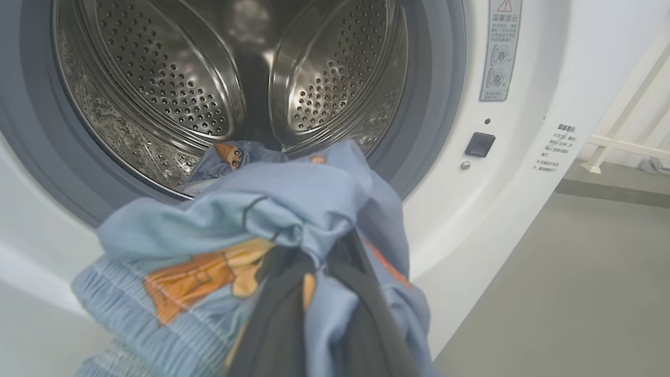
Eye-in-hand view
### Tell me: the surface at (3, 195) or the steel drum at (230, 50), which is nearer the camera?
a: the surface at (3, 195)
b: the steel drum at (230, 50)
a

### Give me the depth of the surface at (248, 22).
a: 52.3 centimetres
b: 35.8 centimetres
a

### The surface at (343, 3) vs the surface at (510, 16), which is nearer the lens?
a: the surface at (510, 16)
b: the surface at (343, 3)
a

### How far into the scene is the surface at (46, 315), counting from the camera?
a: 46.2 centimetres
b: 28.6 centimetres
b

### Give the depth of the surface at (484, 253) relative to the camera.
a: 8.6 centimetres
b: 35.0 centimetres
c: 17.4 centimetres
b

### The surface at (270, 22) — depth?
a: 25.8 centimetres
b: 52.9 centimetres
b

